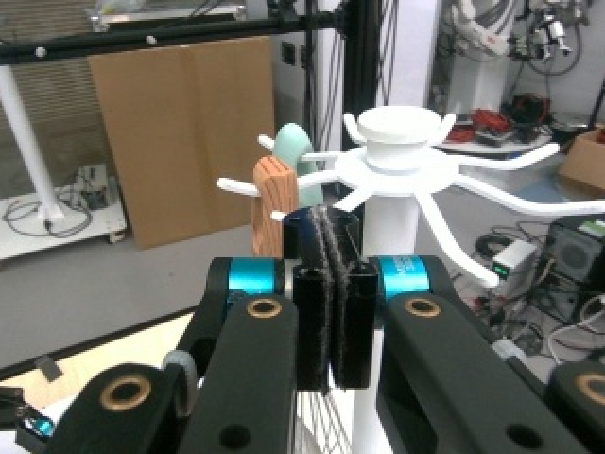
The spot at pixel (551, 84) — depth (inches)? 109.6 inches
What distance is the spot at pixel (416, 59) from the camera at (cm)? 207.4 centimeters
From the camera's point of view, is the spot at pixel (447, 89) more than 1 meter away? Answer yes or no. yes
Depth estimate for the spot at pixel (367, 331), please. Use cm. 8.4 centimeters
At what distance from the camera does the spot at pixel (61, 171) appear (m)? 2.242 meters
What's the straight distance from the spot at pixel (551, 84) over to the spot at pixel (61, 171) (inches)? 122.1 inches
